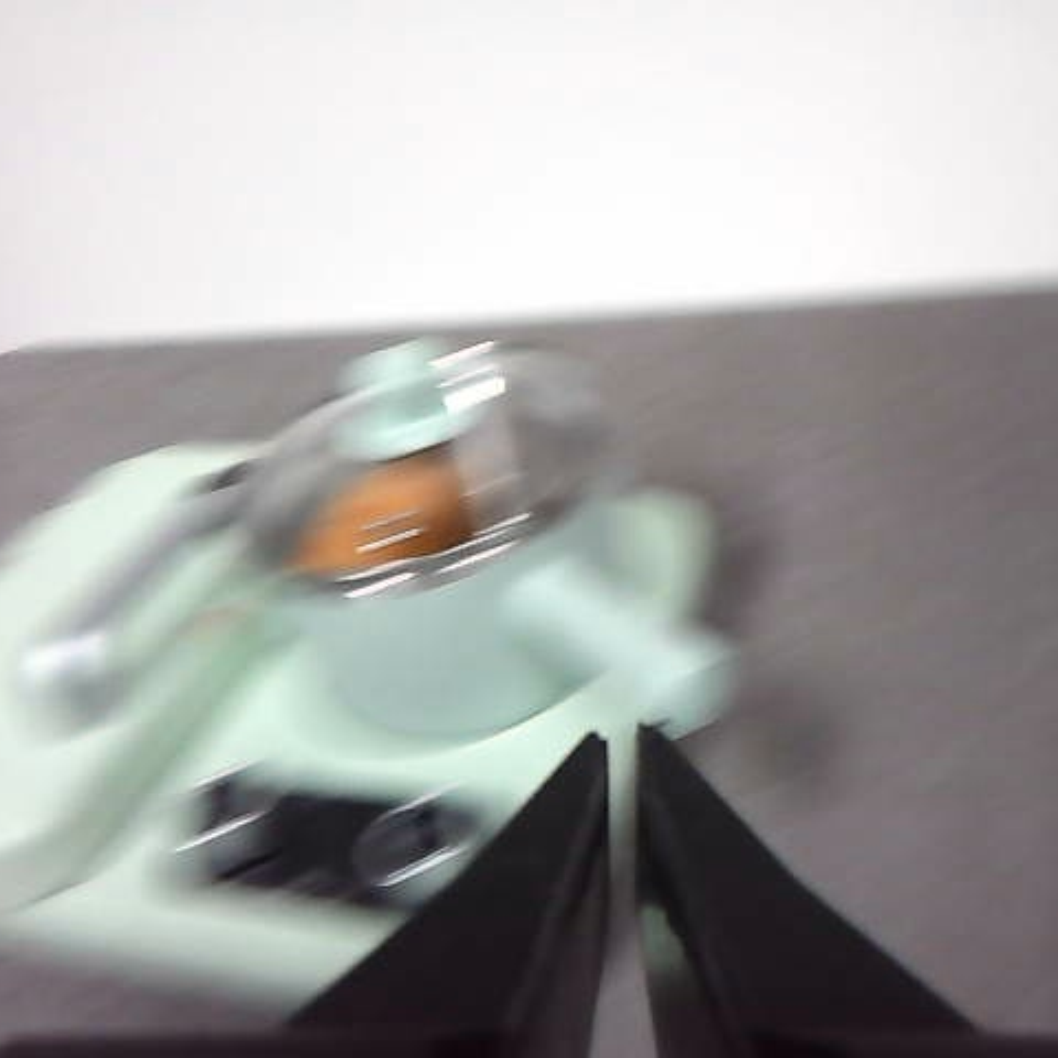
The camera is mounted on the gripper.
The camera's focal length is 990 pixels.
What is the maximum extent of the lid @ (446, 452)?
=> 15.0 centimetres
